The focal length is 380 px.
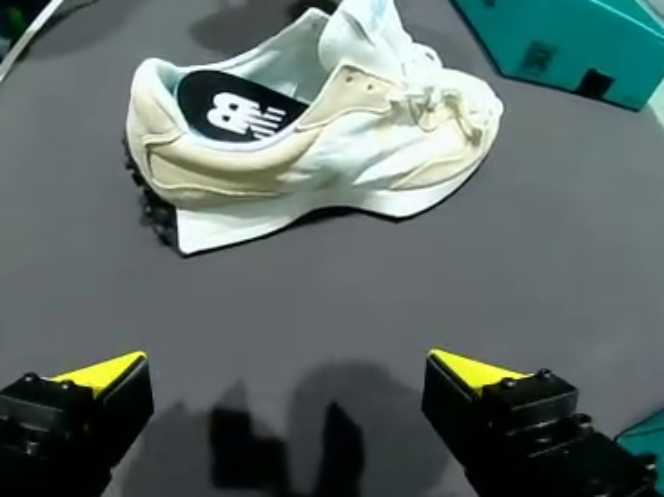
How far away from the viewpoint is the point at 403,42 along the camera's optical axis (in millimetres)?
189

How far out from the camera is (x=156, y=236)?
250mm

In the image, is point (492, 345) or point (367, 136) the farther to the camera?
point (492, 345)

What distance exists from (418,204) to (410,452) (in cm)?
16.9

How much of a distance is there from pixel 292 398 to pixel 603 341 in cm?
25.3

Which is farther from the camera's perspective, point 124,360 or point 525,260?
point 525,260

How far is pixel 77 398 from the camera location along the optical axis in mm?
64

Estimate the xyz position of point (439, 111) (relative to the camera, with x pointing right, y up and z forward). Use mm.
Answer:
(72, 88, 235)

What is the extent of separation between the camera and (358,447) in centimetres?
20.7

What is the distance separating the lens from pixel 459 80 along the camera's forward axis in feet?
0.836

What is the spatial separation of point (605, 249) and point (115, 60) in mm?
538

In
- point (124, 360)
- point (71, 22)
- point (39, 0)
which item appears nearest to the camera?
point (124, 360)

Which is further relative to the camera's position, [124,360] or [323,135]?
[323,135]

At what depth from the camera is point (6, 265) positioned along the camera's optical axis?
0.219 meters

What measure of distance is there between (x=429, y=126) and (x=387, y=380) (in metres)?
0.162

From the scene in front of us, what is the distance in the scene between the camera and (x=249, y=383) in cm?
21.6

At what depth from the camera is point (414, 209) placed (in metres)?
0.276

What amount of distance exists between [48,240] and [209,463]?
0.200 metres

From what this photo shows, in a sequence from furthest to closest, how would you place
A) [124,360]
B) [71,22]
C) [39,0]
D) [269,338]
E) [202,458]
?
[39,0] > [71,22] > [269,338] > [202,458] > [124,360]

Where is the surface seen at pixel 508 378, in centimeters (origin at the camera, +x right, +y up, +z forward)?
(4.3, -3.2, 8.3)

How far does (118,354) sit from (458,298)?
228 mm

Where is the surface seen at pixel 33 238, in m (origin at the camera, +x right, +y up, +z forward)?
(-0.229, 0.004, 0.232)

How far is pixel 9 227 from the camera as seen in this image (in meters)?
0.233
